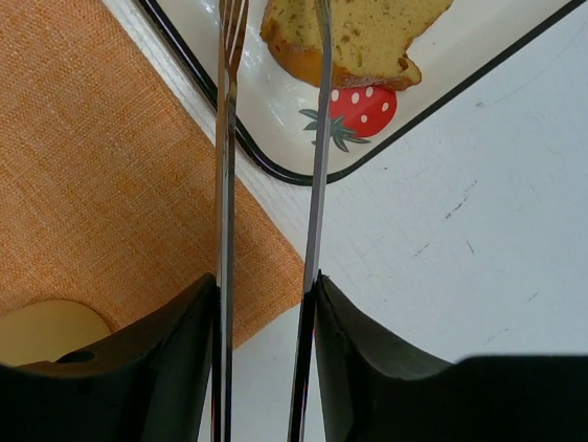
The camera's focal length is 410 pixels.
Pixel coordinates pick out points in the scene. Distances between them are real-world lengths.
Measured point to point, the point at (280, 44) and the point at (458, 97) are 123 millimeters apart.
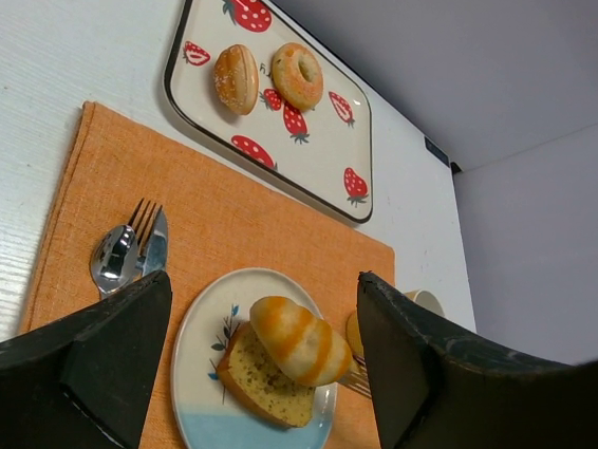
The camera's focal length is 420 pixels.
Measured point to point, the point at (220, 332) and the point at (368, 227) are 330 millimeters apart.
